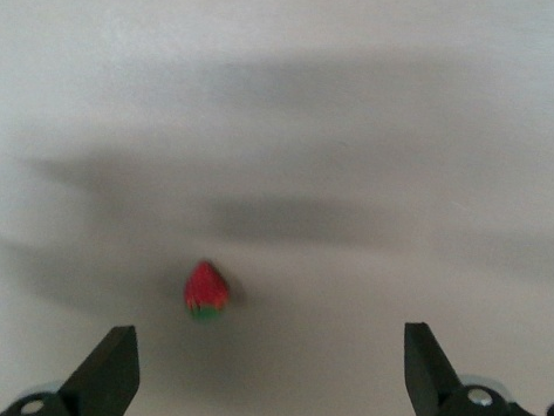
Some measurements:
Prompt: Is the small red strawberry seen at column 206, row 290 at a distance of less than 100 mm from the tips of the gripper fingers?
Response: no

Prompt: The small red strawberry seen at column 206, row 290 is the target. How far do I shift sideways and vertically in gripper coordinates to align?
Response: 58 mm left and 51 mm down

